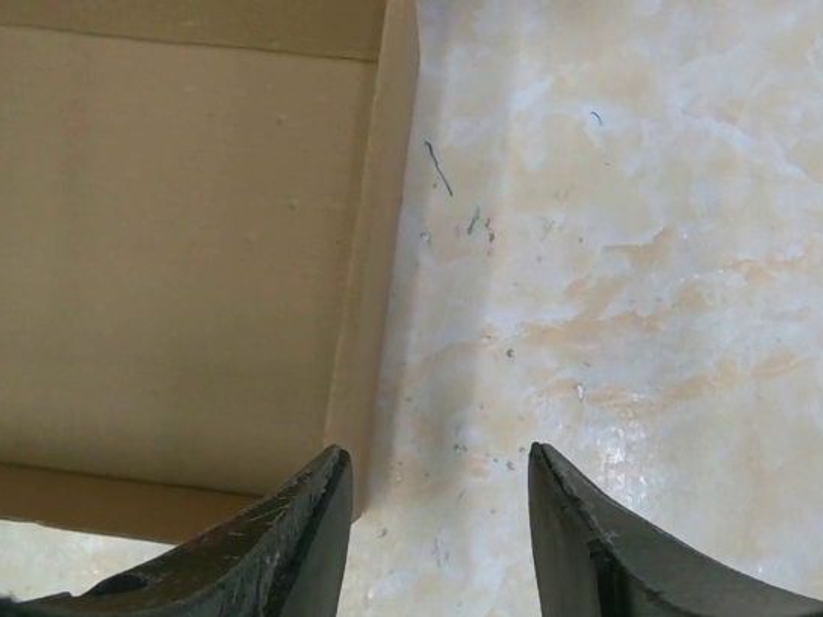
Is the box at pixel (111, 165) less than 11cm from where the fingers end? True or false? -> false
